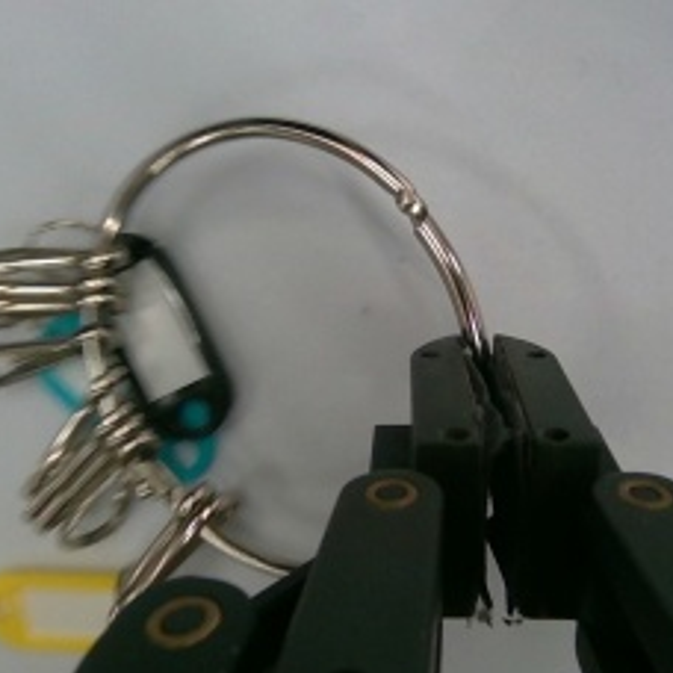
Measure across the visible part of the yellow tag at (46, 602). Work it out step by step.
Actual size: about 2.0 cm
Edge pixels: (44, 651), (48, 571)
Apparent size = sqrt((48 - 44)^2 + (651 - 571)^2) = 80 px
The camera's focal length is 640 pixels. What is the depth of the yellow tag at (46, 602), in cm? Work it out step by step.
Distance = focal length * actual size / apparent size = 640 * 2.0 / 80 = 16.0 cm
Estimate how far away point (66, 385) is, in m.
0.145
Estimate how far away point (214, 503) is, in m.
0.142
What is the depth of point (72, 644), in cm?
15.5
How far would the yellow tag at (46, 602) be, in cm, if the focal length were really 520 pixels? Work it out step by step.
Distance = focal length * actual size / apparent size = 520 * 2.0 / 80 = 13.0 cm
